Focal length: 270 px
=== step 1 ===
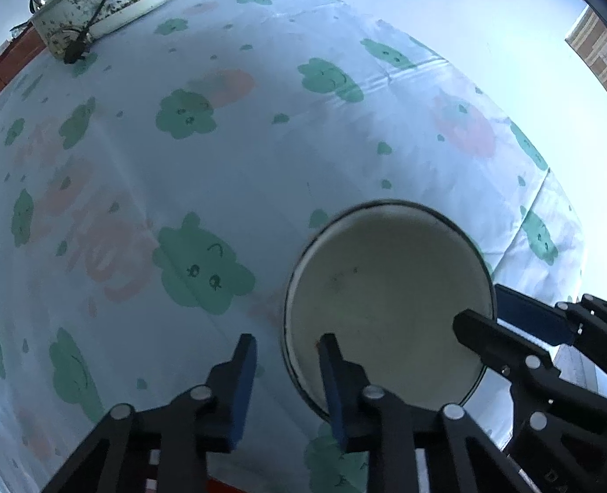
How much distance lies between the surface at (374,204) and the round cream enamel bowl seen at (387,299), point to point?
A straight line from the surface at (374,204) to the round cream enamel bowl seen at (387,299) would be 6.5 cm long.
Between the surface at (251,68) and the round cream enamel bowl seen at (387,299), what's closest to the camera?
Between the surface at (251,68) and the round cream enamel bowl seen at (387,299), the lens is nearest to the round cream enamel bowl seen at (387,299).
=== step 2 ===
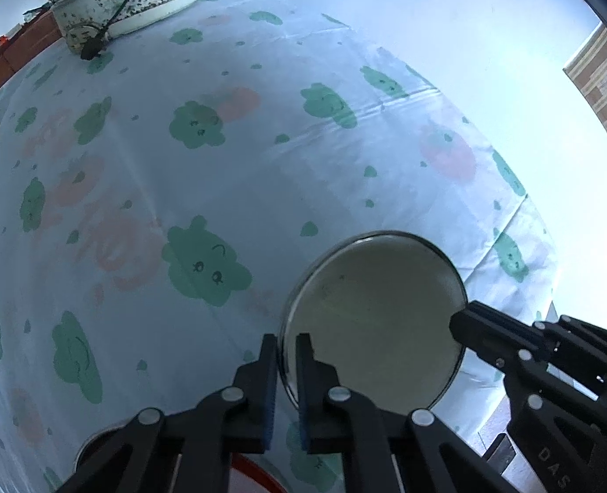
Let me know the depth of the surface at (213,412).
The surface at (213,412) lies at roughly 6.4 cm from the camera.
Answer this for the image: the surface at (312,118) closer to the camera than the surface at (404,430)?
No.
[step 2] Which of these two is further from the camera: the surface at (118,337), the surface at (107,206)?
Of the surface at (118,337) and the surface at (107,206), the camera is farther from the surface at (107,206).
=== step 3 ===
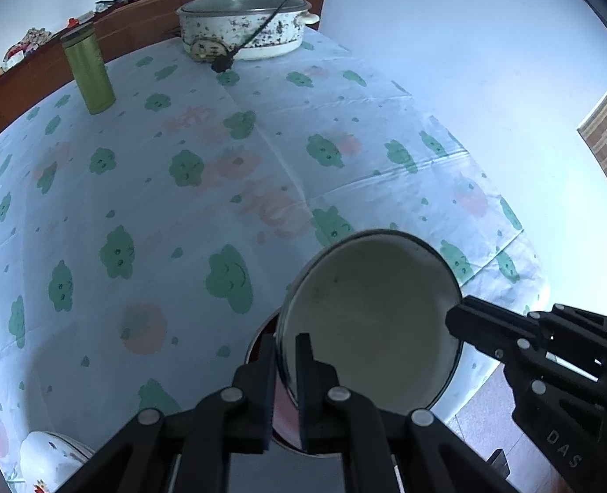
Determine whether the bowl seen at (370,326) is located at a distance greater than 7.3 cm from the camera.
Yes.
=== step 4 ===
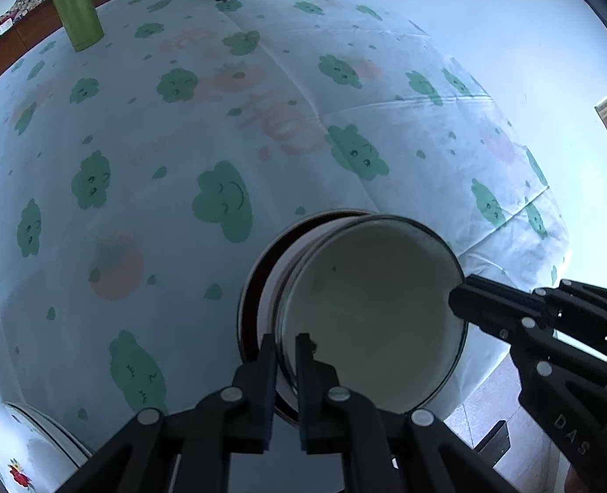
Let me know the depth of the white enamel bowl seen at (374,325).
The white enamel bowl seen at (374,325) has a depth from the camera of 15.6 cm.
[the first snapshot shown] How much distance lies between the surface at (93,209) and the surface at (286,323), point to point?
The straight-line distance between the surface at (93,209) and the surface at (286,323) is 16.7 cm.
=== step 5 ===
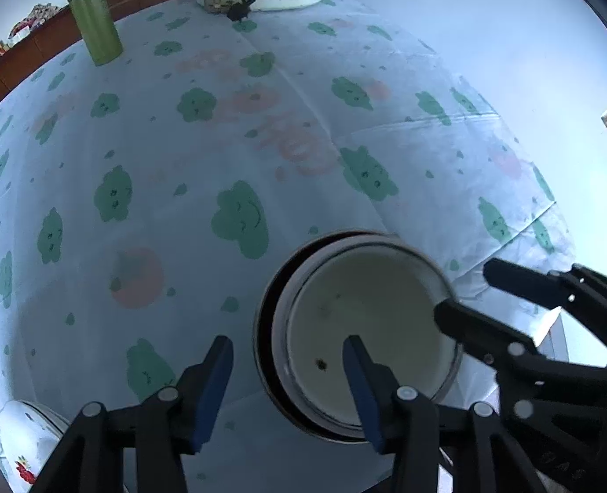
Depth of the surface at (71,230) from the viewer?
The distance from the camera to the surface at (71,230) is 19.7 cm.
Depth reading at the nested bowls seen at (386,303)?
Seen from the camera, the nested bowls seen at (386,303) lie at a depth of 15.6 cm.
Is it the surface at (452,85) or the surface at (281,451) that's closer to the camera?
The surface at (452,85) and the surface at (281,451) differ in depth, and the closer of them is the surface at (281,451).
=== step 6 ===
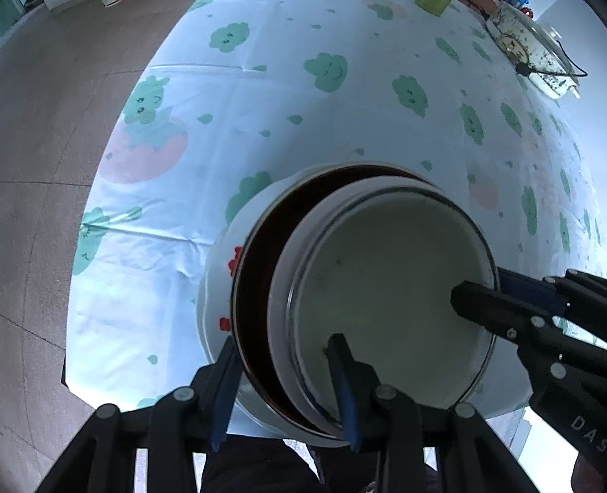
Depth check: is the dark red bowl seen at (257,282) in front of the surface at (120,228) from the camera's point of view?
Yes.
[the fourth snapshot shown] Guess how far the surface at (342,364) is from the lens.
Relative to the camera, the surface at (342,364) sits at a depth of 14.8 cm.
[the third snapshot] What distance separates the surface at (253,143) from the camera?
The depth at the surface at (253,143) is 34.3 cm.
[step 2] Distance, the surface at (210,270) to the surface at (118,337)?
The vector from the surface at (210,270) to the surface at (118,337) has a length of 8.2 cm.
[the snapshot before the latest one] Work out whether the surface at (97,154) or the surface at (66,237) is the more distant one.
As for the surface at (97,154) and the surface at (66,237), the farther away is the surface at (97,154).
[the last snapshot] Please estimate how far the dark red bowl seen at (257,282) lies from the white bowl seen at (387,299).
Taking depth into account, the dark red bowl seen at (257,282) and the white bowl seen at (387,299) are 7.4 cm apart.
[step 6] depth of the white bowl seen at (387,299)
From where the picture was taken, the white bowl seen at (387,299) is about 14.0 cm away.
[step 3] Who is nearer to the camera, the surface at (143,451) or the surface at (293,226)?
Looking at the surface at (143,451) and the surface at (293,226), the camera sits closer to the surface at (143,451).
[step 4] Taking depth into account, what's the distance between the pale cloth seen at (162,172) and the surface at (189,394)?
The vector from the pale cloth seen at (162,172) to the surface at (189,394) has a length of 18.1 cm.
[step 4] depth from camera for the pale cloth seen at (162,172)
The image puts the pale cloth seen at (162,172) at a depth of 20.2 cm.
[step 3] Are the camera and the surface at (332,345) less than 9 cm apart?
No.
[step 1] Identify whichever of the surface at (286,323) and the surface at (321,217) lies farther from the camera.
For the surface at (286,323) versus the surface at (321,217), the deeper object is the surface at (321,217).
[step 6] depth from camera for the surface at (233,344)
The camera sees the surface at (233,344) at a depth of 10.0 cm.
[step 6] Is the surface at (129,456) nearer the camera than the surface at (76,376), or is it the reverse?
Of the surface at (129,456) and the surface at (76,376), the lower depth value goes to the surface at (129,456).
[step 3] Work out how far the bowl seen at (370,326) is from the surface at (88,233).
The surface at (88,233) lies at a distance from the bowl seen at (370,326) of about 32.6 cm.
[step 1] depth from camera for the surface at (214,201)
Relative to the camera, the surface at (214,201) sits at a depth of 16.0 cm.
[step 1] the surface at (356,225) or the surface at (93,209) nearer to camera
Depth-wise, of the surface at (356,225) and the surface at (93,209), the nearer is the surface at (356,225).
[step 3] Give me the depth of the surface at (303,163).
The range from the camera to the surface at (303,163) is 33.9 cm.
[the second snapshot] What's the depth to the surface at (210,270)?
The depth of the surface at (210,270) is 16.9 cm.
